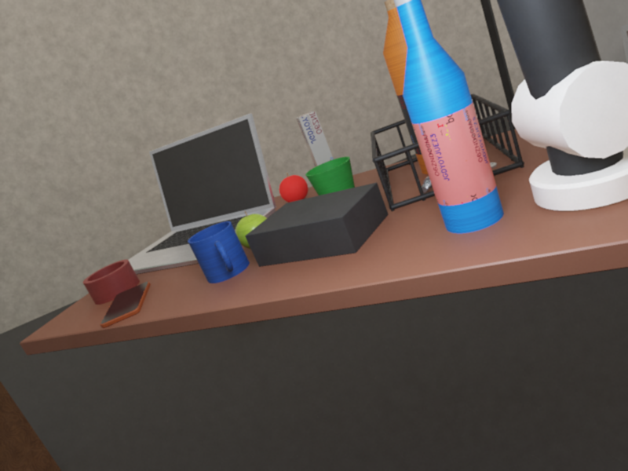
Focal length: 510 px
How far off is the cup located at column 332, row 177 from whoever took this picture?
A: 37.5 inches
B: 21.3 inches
A

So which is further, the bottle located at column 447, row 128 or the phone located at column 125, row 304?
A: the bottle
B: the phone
B

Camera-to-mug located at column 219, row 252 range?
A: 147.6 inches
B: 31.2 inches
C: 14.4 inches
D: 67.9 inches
B

